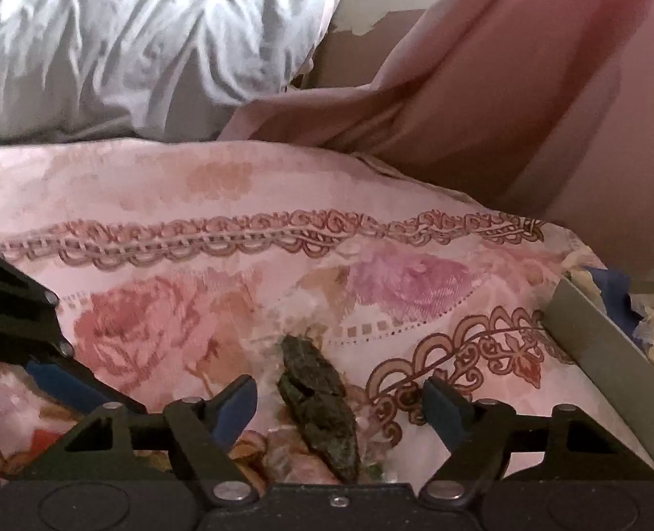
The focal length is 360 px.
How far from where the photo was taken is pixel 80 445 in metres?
0.061

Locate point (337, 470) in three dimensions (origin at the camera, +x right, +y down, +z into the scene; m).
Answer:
(0.003, 0.076, 0.119)

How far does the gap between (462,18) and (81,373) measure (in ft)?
1.402

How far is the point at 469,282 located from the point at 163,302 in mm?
168

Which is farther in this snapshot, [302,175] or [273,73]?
[273,73]

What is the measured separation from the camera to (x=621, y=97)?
0.270 metres

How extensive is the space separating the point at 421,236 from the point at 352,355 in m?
0.175

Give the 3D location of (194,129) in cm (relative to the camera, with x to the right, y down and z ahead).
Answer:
(-17.5, -18.1, 43.3)

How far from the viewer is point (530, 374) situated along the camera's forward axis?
0.152 m

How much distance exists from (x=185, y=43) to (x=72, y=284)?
0.348 m

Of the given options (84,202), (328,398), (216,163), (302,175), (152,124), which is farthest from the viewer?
(152,124)

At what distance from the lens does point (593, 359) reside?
157 millimetres

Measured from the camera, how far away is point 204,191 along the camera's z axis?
0.992 ft

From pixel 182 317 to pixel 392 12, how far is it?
1.012m

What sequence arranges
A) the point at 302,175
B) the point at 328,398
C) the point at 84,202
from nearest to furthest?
the point at 328,398 < the point at 84,202 < the point at 302,175

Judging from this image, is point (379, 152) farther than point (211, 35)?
Yes

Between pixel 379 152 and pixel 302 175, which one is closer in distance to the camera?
pixel 302 175

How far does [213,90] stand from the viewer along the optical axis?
16.07 inches

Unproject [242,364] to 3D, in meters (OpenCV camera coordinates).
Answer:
(-0.042, 0.048, 0.171)

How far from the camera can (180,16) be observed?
1.170 ft

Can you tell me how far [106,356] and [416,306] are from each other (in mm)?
155

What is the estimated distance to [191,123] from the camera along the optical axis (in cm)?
42.6

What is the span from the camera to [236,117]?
407 millimetres
